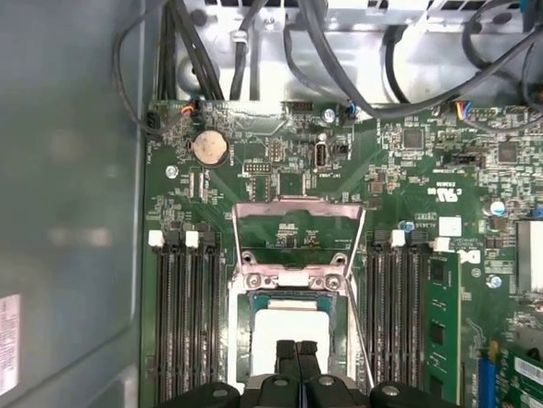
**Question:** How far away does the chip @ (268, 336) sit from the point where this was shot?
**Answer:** Roughly 0.208 m from the viewpoint.

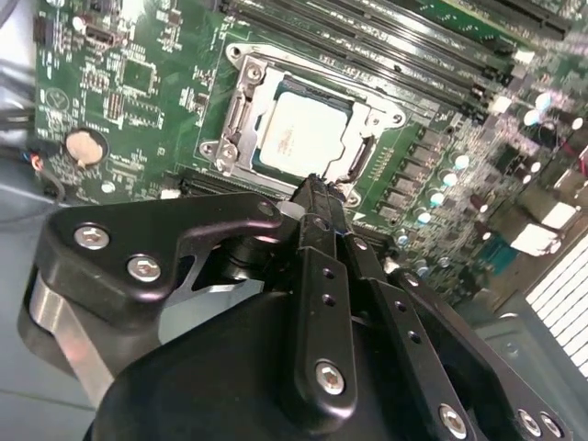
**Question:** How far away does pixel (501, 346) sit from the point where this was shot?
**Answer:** Roughly 0.207 m from the viewpoint.

